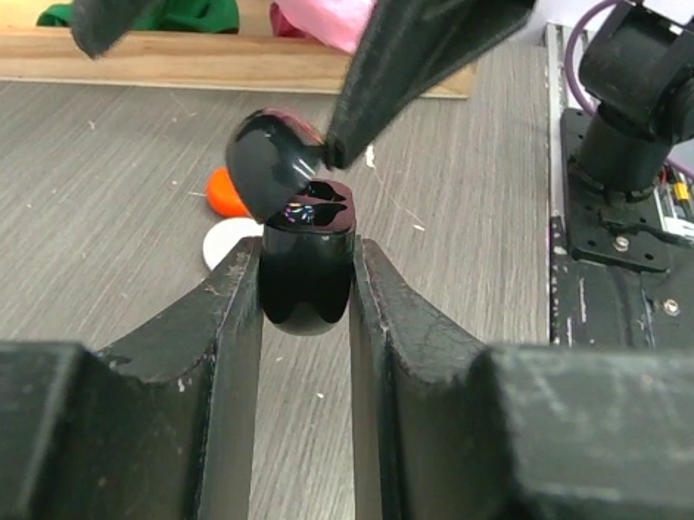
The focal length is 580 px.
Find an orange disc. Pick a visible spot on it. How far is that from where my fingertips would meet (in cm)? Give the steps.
Where the fingertips would meet: pixel (300, 249), depth: about 14.9 cm
Orange disc: pixel (218, 195), depth: about 42.5 cm
Ahead = object depth - fingertip depth = 42.5 - 14.9 = 27.6 cm
Right of the fingertips: about -6.4 cm
Down from the fingertips: about -0.8 cm
Total distance = sqrt(ahead^2 + right^2 + down^2) = sqrt(27.6^2 + (-6.4)^2 + (-0.8)^2) = 28.3 cm
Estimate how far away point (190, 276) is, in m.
0.39
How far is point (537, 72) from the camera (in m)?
0.63
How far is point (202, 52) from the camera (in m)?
0.54
